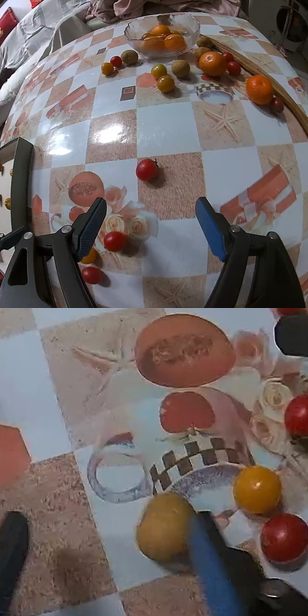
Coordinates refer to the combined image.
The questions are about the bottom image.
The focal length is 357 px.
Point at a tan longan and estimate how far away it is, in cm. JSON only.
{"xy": [159, 525], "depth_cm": 12.9}
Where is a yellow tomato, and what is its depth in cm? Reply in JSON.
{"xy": [257, 490], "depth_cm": 14.0}
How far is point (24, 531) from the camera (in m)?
0.114
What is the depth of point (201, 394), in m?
0.167
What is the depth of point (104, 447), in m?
0.156
